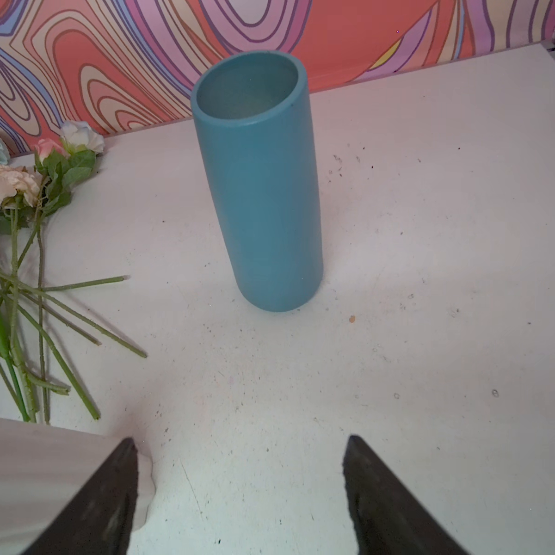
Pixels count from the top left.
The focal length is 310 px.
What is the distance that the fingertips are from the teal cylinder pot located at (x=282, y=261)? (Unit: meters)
0.191
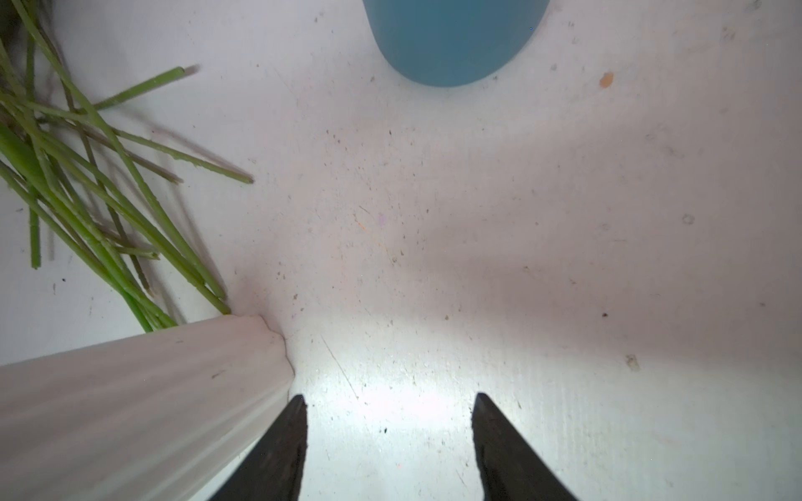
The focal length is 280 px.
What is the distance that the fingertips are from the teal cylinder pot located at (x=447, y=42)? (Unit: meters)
0.152
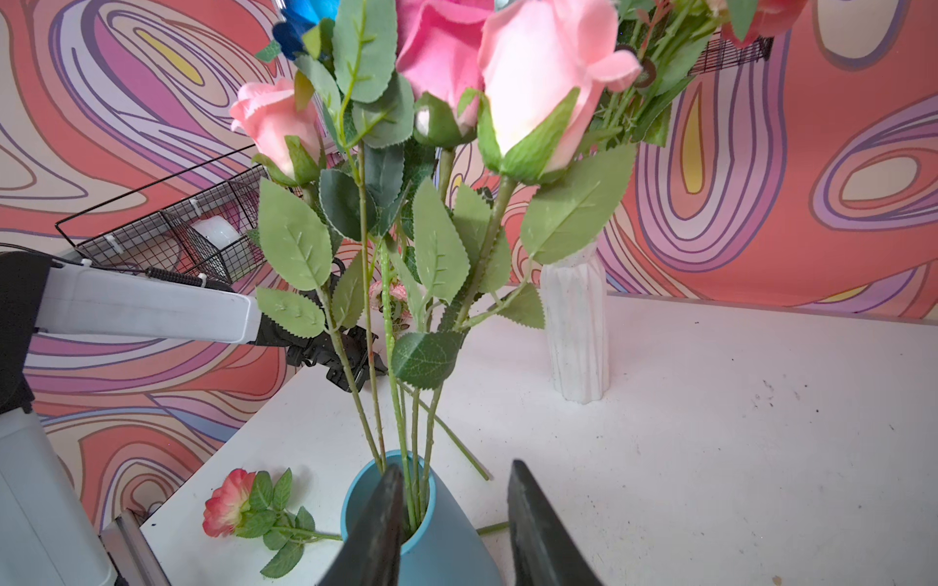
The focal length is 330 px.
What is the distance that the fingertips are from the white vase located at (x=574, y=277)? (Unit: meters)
0.339
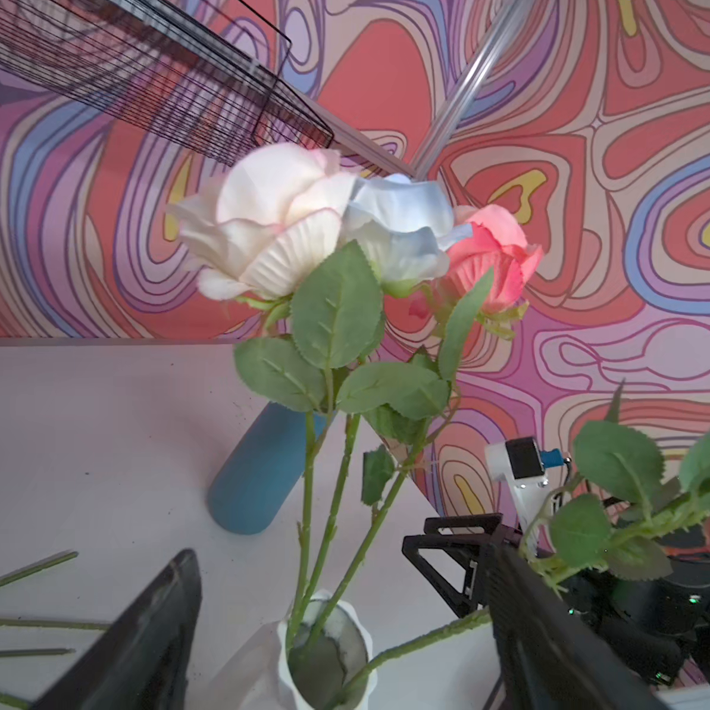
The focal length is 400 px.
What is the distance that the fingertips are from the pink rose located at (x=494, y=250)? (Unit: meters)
0.182
